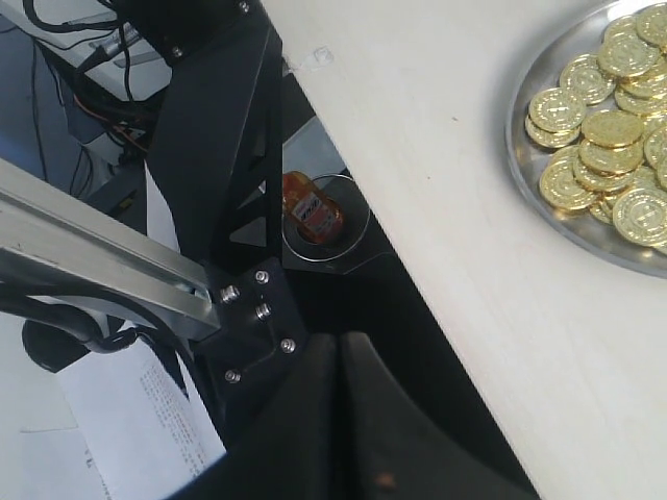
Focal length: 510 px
what is distance of the plate at column 518, row 156 to the camera
Give it in centimeters.
approximately 34.5 centimetres

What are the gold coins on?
The gold coins are on a round metal tray.

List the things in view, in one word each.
coins, tray, bottle, bowl, table, cables, paper, screws

please estimate depth for the small orange-brown bottle at column 311, row 208
Give it in centimeters.
approximately 126.2 centimetres

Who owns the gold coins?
Can't tell from the photo.

